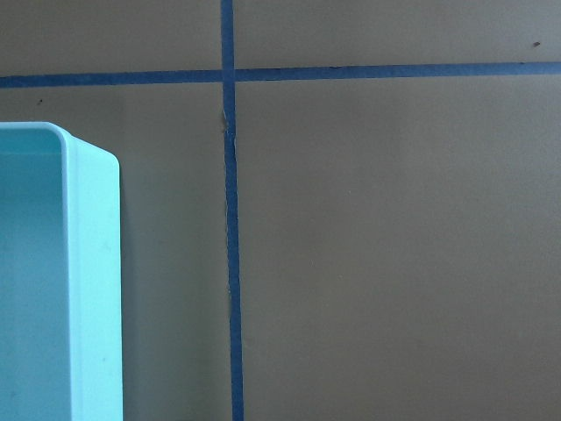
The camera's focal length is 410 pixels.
Range to the surface at (12,84) (mm)? Number only.
343
Next, the distance between the surface at (510,189) and the surface at (393,60). Report lengths in mm. Number only.
149
camera to the surface at (344,22) distance pls
Report lengths in mm. Number only.
341
What is the depth value of the surface at (393,60) (mm)? Number only.
342
